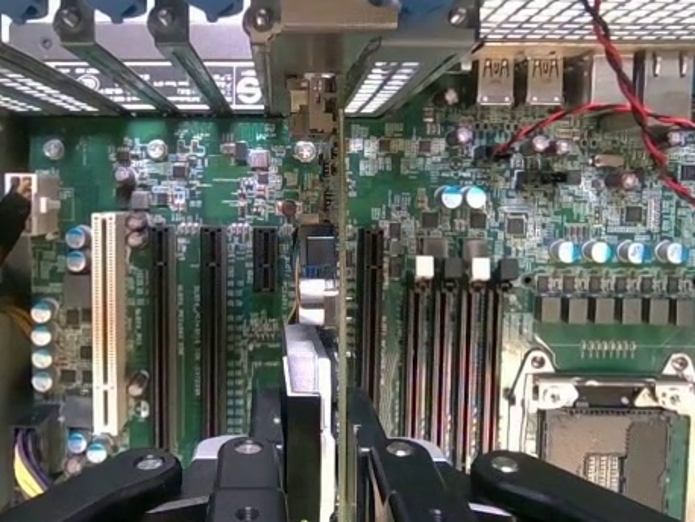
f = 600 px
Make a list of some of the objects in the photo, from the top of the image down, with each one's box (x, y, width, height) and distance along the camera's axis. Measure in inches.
1. white expansion slot: [91, 212, 36, 224], 8.9 in
2. yellow and black cable: [14, 445, 32, 54], 8.2 in

